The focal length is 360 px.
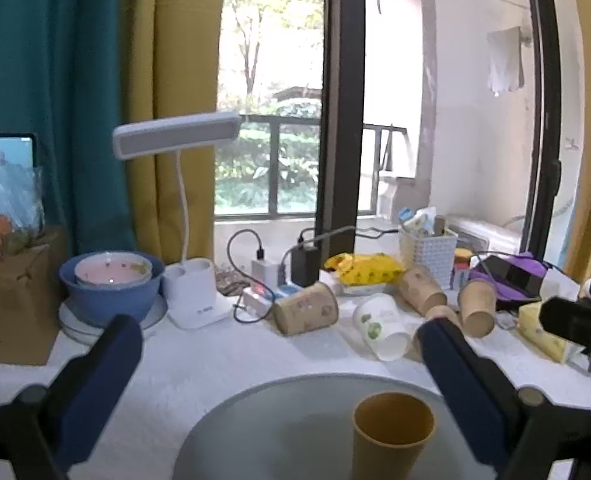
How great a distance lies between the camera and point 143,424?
0.316 meters

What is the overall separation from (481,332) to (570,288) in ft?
0.557

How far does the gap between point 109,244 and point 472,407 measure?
0.583m

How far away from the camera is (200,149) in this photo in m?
0.525

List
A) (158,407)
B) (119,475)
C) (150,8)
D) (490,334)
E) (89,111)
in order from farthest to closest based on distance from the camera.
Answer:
(490,334), (89,111), (150,8), (158,407), (119,475)

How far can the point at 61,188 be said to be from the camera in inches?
19.64

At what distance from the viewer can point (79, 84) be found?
0.426 meters

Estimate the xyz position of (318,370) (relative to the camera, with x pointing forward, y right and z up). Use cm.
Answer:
(44.9, 3.2, -17.1)

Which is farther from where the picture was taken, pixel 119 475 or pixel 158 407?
pixel 158 407

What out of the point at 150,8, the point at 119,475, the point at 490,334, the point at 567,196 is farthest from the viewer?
the point at 567,196

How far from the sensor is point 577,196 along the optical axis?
0.933m

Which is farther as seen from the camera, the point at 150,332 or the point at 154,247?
the point at 154,247

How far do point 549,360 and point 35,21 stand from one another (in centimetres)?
95.8

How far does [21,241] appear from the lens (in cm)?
39.2

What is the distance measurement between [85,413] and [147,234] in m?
0.518

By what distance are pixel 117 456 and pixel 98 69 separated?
483 millimetres

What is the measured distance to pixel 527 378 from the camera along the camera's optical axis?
0.398 metres

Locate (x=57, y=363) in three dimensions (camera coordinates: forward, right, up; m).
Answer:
(0.374, -0.309, -0.167)

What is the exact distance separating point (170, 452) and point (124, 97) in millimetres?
463

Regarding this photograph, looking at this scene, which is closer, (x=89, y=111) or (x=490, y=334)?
(x=89, y=111)

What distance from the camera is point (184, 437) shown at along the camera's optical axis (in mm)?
311

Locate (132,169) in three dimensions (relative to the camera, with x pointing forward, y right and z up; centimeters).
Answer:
(50.1, -24.8, 10.7)

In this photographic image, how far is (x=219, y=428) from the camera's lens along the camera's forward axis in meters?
0.329
